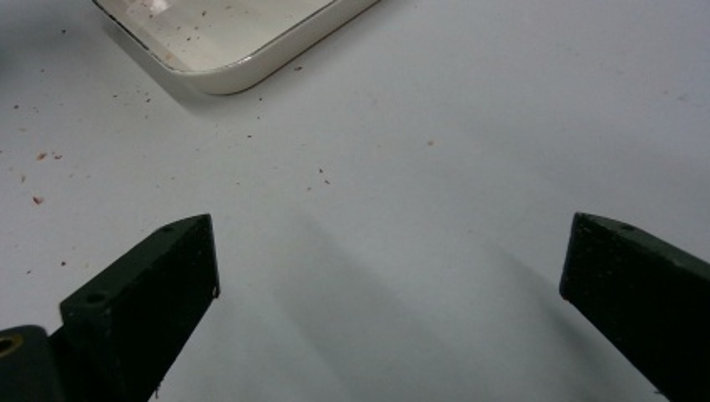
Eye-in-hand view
Going by depth from the camera, is point (382, 344) the nearer one relative to point (521, 161)? Reply YES or NO.
Answer:
YES
how far is point (432, 335) from point (380, 176) in real life
Round it.
Answer:
It's about 6 centimetres.
Out of point (630, 335) and point (380, 176), which is closer in?
Answer:
Point (630, 335).
When you look at this picture and think about how far things are from the camera, which would you say is nearer, point (432, 335) or point (385, 151)?
Answer:
Point (432, 335) is the nearer one.
What's the camera depth reading for point (421, 128)? Round it.
Answer:
Around 15 centimetres.
